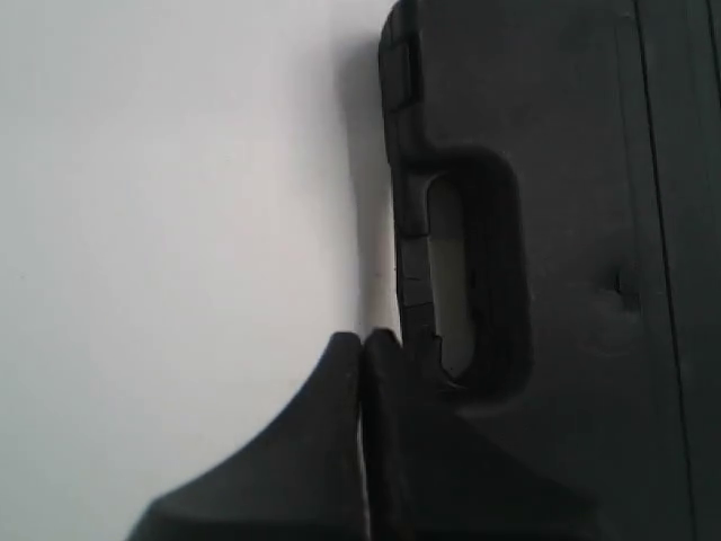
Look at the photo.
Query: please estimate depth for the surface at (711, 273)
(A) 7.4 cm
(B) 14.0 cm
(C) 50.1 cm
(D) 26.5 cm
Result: D
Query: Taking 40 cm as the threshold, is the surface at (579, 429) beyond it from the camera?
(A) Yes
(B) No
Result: B
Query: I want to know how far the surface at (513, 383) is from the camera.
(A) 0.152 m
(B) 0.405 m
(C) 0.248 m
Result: C
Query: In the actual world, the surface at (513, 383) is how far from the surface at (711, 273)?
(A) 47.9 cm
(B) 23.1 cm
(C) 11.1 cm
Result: C
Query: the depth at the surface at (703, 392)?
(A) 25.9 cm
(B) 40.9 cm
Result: A
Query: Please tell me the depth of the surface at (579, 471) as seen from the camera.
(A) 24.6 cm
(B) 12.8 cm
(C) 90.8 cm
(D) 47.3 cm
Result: A
